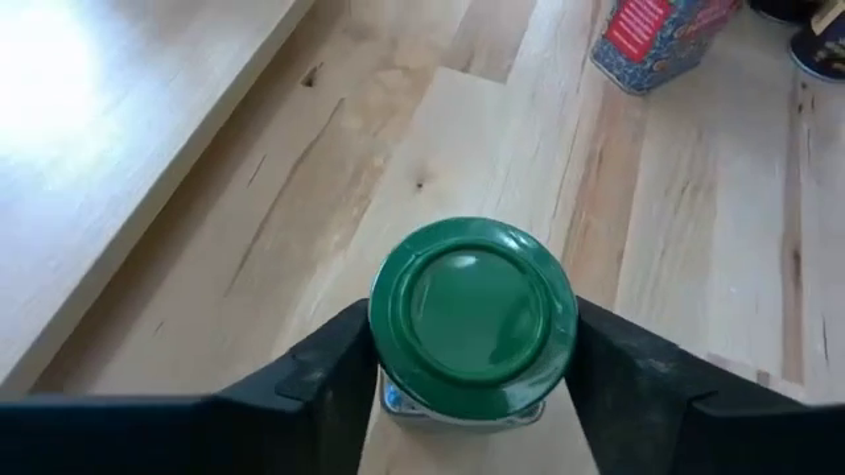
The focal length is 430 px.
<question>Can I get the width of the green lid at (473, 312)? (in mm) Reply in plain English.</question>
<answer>The green lid at (473, 312) is roughly 42 mm across.</answer>
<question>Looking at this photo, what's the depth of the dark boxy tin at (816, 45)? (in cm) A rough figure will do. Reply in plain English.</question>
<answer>Measured from the camera, the dark boxy tin at (816, 45) is 27 cm away.</answer>
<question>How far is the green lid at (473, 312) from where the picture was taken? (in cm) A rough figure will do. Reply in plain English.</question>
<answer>From the viewpoint of this photo, the green lid at (473, 312) is 9 cm away.</answer>
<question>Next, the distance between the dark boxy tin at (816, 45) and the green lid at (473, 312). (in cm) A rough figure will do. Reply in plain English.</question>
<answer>The dark boxy tin at (816, 45) and the green lid at (473, 312) sit about 33 cm from each other.</answer>
